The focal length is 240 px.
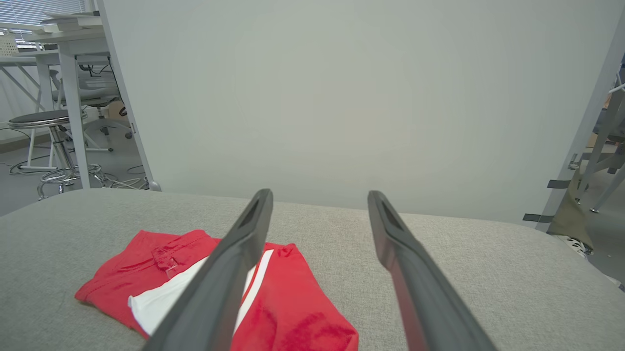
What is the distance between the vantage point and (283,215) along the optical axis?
434 millimetres

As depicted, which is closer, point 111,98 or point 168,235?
point 168,235

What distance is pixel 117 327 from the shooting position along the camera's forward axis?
23.4 centimetres

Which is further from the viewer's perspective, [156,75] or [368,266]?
[156,75]

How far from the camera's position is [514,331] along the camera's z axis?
23.3 centimetres

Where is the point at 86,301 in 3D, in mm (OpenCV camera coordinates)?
(-249, 140, 253)

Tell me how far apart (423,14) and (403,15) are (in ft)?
0.125

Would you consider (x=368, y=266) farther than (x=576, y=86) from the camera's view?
No

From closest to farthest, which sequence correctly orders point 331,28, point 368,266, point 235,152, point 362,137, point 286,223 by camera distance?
1. point 368,266
2. point 286,223
3. point 331,28
4. point 362,137
5. point 235,152

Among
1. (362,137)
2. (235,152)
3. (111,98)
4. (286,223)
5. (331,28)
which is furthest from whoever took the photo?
(111,98)

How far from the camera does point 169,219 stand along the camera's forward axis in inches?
16.33

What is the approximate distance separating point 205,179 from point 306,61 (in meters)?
0.497

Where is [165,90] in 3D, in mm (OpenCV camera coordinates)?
(-429, -249, 692)

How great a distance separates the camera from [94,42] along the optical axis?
880mm

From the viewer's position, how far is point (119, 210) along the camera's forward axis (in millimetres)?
445

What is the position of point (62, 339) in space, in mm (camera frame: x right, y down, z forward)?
(-248, 164, 221)

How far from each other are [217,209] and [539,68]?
68.6 centimetres

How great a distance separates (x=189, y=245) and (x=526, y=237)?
0.533 meters

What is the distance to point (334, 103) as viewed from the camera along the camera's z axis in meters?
0.580

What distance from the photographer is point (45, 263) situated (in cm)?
31.4

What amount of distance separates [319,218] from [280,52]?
40.4 cm

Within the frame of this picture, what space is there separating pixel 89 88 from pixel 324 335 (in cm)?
271.8

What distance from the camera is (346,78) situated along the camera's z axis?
55.0 cm
